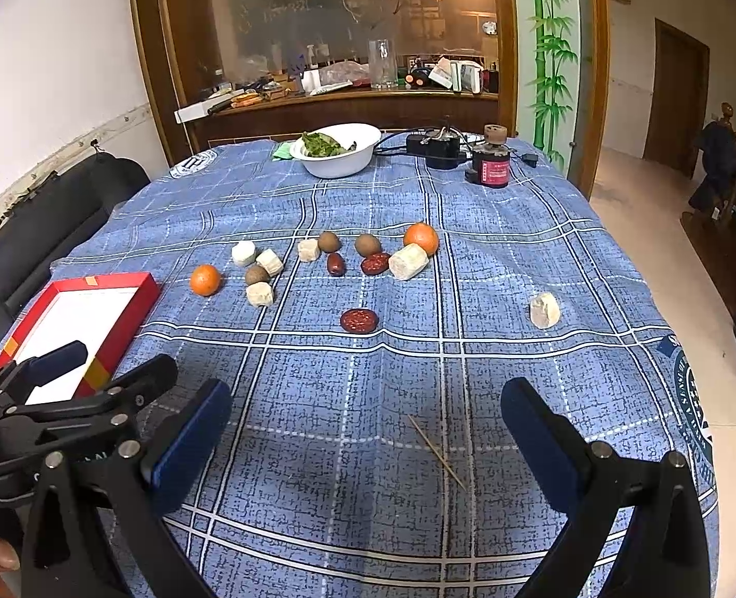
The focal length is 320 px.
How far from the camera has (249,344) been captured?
0.233 meters

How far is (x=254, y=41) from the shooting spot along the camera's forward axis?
0.847 m

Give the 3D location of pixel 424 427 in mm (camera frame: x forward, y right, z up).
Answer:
(174, 33, -75)

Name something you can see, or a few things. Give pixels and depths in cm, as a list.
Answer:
- black adapter [434,146]: 42.6 cm
- thin stick [436,452]: 16.1 cm
- small red jar [493,167]: 37.6 cm
- lone chunk [545,311]: 20.5 cm

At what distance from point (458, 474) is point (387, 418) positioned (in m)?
0.055

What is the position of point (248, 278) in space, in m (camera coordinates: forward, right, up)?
(0.274, -0.108, 0.019)

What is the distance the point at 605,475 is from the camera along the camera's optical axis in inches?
1.97

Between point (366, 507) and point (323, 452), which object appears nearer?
point (366, 507)

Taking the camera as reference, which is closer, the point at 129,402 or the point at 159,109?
the point at 129,402

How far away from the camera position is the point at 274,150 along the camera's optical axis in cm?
59.0

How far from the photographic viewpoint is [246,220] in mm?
380

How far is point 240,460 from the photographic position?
16.4 cm

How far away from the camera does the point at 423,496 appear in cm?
14.3

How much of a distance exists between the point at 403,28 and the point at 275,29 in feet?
1.597

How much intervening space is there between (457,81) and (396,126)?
0.650 feet

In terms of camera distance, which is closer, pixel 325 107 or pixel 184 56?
pixel 325 107

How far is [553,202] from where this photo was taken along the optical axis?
0.313 metres

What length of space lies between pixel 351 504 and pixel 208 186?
1.817 feet
